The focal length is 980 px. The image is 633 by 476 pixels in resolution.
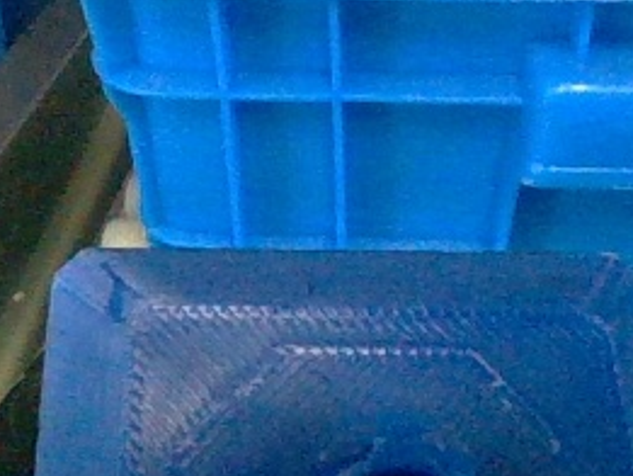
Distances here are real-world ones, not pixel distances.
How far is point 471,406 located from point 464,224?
7.11 inches

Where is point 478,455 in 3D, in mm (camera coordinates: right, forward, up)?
(10, 65, -14)

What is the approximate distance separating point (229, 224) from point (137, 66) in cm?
4.9

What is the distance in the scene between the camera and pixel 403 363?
6.7cm

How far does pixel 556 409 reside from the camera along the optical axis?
0.07m

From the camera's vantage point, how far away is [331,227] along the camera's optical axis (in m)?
0.25

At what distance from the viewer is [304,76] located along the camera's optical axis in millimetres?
222

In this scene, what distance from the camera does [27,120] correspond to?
0.46m

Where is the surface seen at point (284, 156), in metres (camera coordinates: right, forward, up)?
(-0.008, 0.237, 0.020)

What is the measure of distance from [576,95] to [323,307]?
149mm

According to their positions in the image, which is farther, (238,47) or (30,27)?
(30,27)

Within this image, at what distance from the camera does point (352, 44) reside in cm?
21.5

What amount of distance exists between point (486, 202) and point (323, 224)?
0.133 ft

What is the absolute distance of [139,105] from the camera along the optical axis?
0.24m

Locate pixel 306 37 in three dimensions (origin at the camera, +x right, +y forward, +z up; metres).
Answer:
(-0.002, 0.215, 0.045)

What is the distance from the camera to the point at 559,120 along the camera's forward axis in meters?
0.21

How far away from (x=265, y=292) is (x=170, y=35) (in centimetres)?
16.3

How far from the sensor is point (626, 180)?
211 millimetres

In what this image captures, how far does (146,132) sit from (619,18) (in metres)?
0.11
